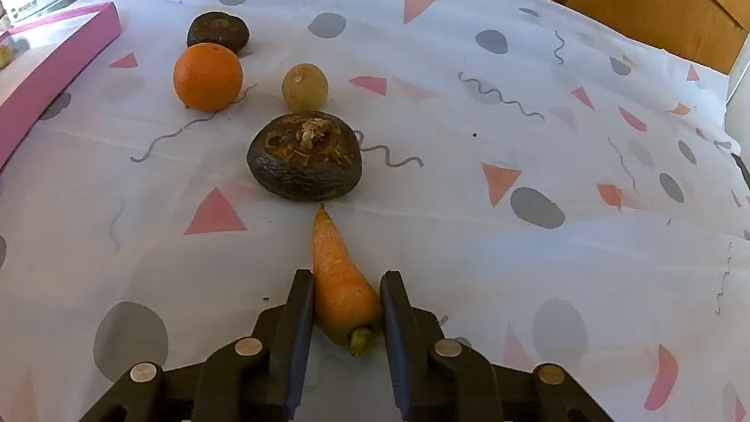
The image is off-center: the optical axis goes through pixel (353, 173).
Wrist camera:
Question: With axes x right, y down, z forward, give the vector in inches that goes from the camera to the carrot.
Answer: (0.0, 1.4, 4.0)

